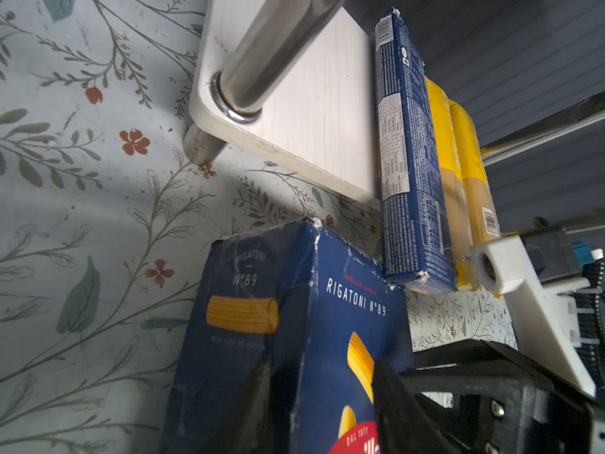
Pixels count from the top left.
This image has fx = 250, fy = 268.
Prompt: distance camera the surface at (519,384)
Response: About 4.8 inches.

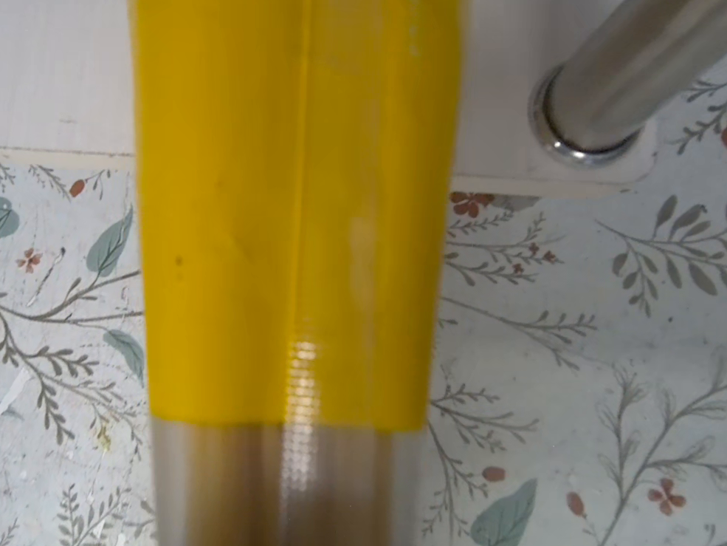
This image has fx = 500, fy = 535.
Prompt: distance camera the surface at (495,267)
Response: About 8.6 inches.

